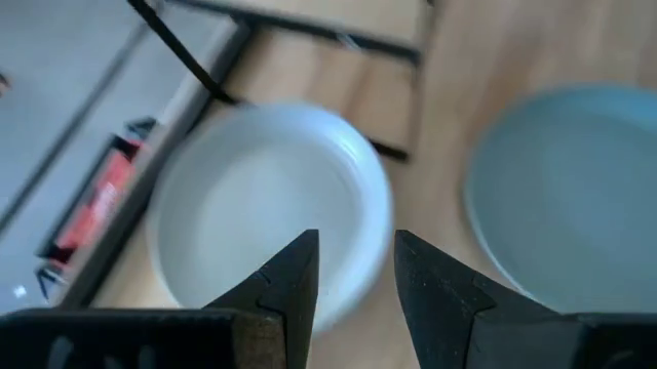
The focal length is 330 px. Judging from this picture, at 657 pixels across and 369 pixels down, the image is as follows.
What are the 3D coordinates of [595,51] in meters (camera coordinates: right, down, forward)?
(0.236, -0.121, 0.293)

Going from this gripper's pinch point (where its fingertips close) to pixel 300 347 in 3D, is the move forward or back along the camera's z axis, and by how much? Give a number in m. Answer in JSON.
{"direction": "back", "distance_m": 0.037}

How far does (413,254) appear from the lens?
8.6cm

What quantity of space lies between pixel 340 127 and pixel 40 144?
181.1 centimetres

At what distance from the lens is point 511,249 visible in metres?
0.249

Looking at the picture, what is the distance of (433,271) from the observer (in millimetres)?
75

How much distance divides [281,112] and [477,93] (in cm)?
17.6

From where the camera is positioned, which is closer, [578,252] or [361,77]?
[578,252]

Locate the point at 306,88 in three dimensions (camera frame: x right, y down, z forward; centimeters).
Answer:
(-2.4, -9.7, 32.8)

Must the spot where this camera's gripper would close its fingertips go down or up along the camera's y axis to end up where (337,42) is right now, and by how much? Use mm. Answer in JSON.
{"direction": "up", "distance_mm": 92}

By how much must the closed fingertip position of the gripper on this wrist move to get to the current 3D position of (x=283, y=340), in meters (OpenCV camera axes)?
(-0.018, 0.007, -0.054)

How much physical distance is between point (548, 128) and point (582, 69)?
0.233ft

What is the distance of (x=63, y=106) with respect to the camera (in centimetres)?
155.9

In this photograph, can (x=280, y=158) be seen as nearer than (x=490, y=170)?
No

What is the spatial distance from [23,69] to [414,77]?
2211 millimetres

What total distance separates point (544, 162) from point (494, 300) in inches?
9.87

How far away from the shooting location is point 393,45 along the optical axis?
152 mm

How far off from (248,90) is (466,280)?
0.313 m

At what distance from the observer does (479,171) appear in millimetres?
258

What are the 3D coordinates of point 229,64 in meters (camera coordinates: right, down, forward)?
(-0.103, -0.126, 0.339)

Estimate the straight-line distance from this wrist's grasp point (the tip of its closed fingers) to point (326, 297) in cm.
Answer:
15.8

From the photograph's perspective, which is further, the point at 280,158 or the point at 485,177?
the point at 280,158

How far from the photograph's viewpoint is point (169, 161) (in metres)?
0.314

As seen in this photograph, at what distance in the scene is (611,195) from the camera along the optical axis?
24.8 centimetres

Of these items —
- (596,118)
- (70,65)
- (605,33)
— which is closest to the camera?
(596,118)

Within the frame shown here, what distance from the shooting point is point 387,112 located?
30.5 centimetres

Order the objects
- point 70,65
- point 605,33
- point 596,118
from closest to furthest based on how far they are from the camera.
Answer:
point 596,118, point 605,33, point 70,65
